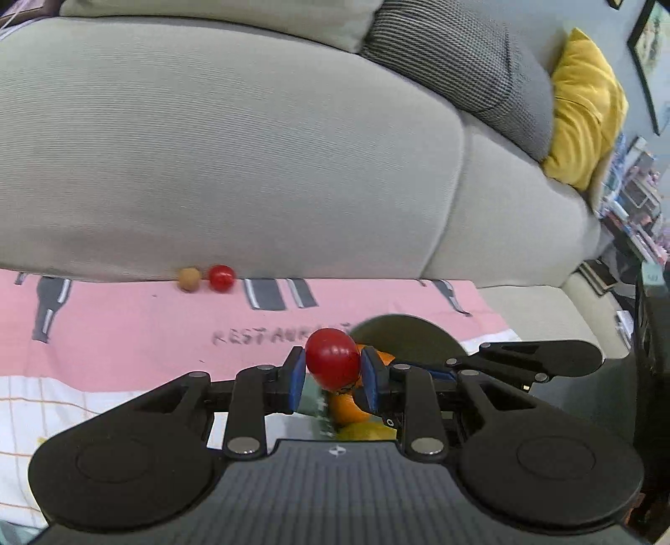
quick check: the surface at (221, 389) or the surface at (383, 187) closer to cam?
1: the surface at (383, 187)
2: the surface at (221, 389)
2
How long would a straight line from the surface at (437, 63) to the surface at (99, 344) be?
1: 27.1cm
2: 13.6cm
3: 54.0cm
3
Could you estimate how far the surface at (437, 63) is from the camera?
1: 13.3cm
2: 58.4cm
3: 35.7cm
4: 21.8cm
3
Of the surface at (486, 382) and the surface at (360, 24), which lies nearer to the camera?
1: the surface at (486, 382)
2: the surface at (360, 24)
1
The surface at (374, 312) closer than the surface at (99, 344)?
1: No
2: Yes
1
